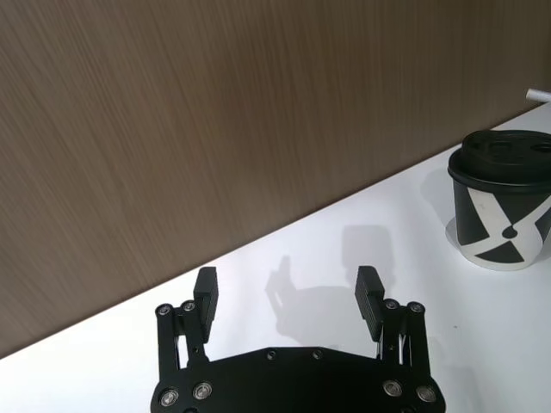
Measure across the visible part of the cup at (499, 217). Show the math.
Physical size ≈ 12.1 cm
Edges: (499, 131), (499, 269)
Size in pixels = 269 - 131 = 138 px
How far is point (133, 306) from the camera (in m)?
0.37
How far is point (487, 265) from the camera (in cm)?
30.2
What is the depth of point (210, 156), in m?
0.36
